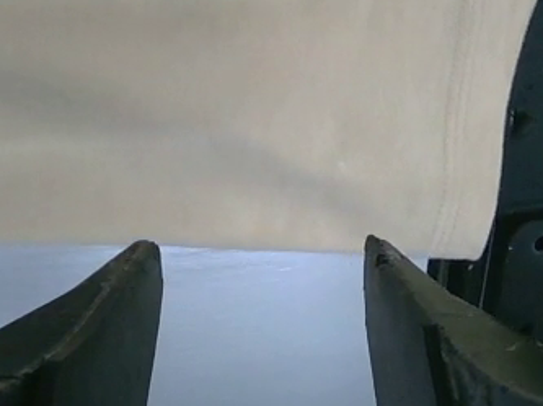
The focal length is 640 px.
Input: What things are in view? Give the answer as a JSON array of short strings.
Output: ["beige fabric", "pale bluish surface", "dark gripper fingers", "black parts on the right"]
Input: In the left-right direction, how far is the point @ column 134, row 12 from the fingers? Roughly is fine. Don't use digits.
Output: thirty-eight millimetres left
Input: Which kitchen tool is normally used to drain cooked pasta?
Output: A colander
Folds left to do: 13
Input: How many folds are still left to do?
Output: There are 13 folds left to do.
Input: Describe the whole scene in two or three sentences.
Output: A piece of beige fabric with stitching near its right edge fills the upper part of the view, above a smooth, pale bluish surface. Two dark gripper fingers reach in from the bottom corners. Some black objects or parts are visible along the right side.
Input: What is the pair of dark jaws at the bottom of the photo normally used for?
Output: Gripping and holding objects
